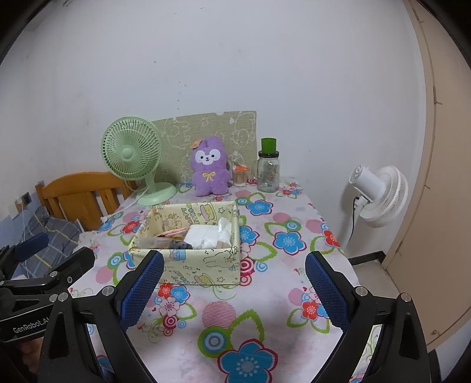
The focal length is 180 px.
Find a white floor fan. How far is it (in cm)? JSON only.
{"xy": [383, 190], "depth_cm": 55.4}
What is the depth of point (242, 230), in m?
0.458
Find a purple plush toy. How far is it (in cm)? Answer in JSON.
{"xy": [208, 158], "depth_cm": 62.0}
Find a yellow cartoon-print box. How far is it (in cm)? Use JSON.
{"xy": [213, 266], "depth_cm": 28.2}
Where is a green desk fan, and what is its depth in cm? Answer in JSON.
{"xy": [131, 145], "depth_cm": 46.3}
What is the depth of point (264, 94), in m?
0.593
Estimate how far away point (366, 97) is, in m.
0.555
